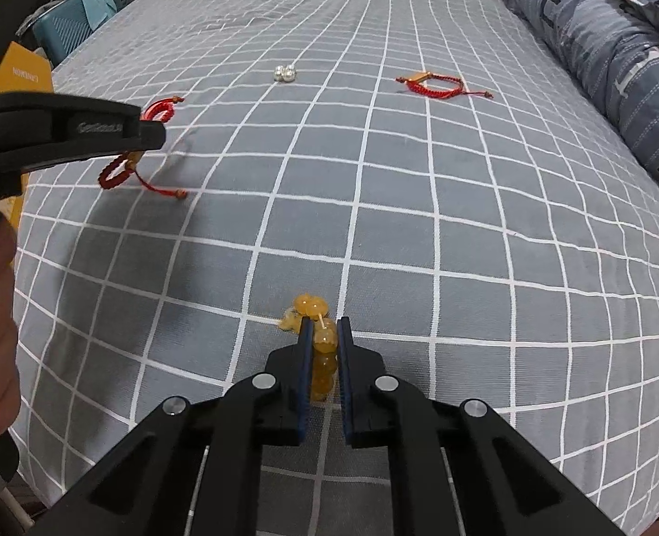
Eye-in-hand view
which one is more distant point [264, 353] or point [208, 62]
Point [208, 62] is the more distant one.
How much farther from the camera is point [139, 82] than point [170, 332]? Give it in cm.
By about 13.6 cm.
How far from the camera would you say point [288, 189] is? Give it in cm.
17.0 cm or so.
Point [102, 406] is how far from the camera? Give it in cm.
Looks like 10.9 cm.
what is distance of point [189, 309] to the camera
Give it in cm.
13.8 cm from the camera.
